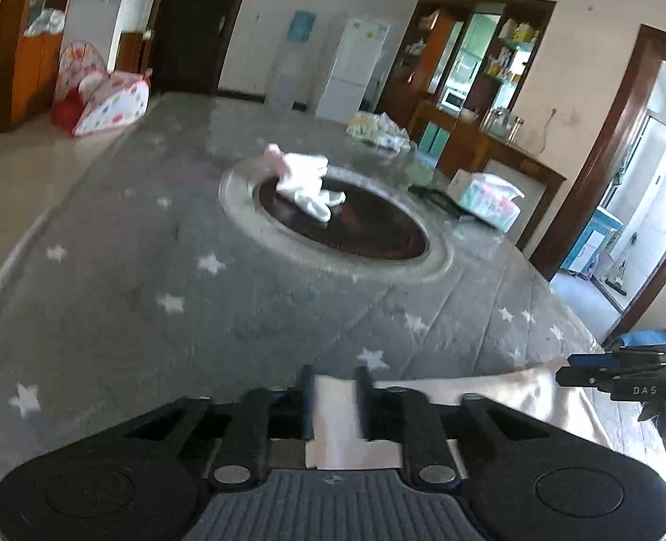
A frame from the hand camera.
Find the distance between the spot at pixel column 138, row 280 and the camera. Answer in a sentence.
The spot at pixel column 138, row 280 appears at a camera distance of 9.3 in.
What's the range from the camera to the spot at pixel column 161, row 119? Answer in a sentence.
From the viewpoint of this photo, the spot at pixel column 161, row 119 is 22.3 in away.
Taking the spot at pixel column 79, row 316 as the closer one, how much farther is the spot at pixel column 139, row 203? Answer in a sentence.
Compared with the spot at pixel column 79, row 316, the spot at pixel column 139, row 203 is farther from the lens by 5.1 in.
How far off is the spot at pixel column 413, row 69 from whoever took this picture? Answer in a sentence.
In this image, the depth of the spot at pixel column 413, row 69 is roughly 142.3 in.
How far is the spot at pixel column 451, row 191 from where the picture was taken? Answer in a sentence.
From the viewpoint of this photo, the spot at pixel column 451, row 191 is 24.4 in away.
the depth at the spot at pixel column 298, row 23? Answer in a sentence.
The distance from the camera to the spot at pixel column 298, row 23 is 131.6 in.
